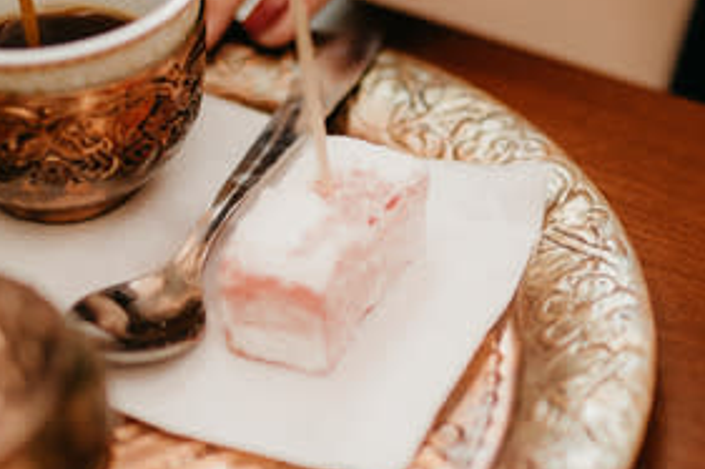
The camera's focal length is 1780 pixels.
> Tell me how far into the scene the white paper napkin near column 219, row 377 sits, measured from the camera.
In camera coordinates, the white paper napkin near column 219, row 377 has a depth of 13.2in.
> What is the depth value of the coffee cup near column 63, row 81?
From where the picture was taken, the coffee cup near column 63, row 81 is about 13.0in away.
